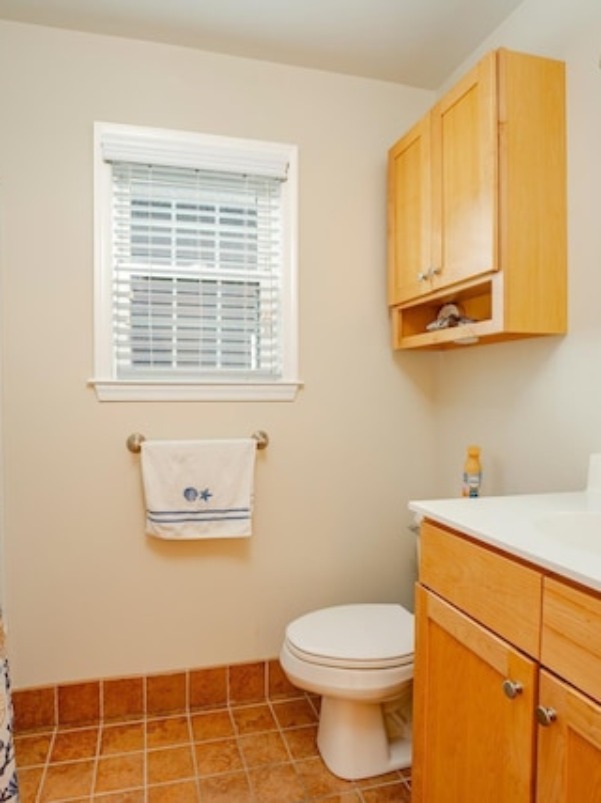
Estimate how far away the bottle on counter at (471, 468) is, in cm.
156.2
